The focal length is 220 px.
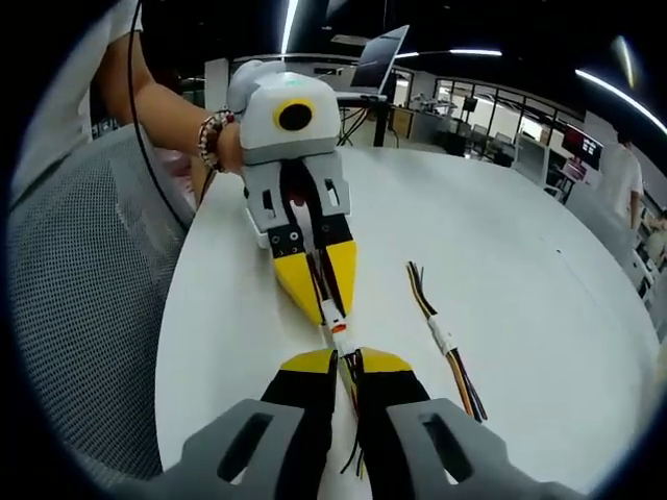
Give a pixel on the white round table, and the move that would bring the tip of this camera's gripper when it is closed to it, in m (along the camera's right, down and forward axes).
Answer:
[511, 240], offset (0.260, -0.077, 0.149)

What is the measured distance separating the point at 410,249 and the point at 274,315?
15.7 cm

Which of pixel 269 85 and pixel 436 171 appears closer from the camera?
pixel 269 85

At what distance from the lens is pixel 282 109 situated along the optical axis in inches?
4.63

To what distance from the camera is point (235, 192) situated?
315mm

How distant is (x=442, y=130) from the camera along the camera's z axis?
3.955 metres

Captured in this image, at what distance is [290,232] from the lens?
5.70 inches

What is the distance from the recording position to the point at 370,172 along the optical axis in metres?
0.408

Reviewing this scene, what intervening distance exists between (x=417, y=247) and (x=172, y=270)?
28.7 centimetres

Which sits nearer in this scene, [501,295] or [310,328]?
[310,328]

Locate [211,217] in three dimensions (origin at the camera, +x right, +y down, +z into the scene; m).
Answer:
(-0.178, -0.050, 0.260)

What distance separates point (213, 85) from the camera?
3429 millimetres

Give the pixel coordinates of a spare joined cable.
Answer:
(444, 339)

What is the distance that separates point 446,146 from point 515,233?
15.371ft

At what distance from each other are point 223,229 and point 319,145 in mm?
160

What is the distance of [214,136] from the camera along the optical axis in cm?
17.8

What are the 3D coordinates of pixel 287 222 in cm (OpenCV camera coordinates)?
(-3.8, -2.2, 14.8)

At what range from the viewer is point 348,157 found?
474 mm

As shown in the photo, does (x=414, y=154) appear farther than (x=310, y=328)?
Yes
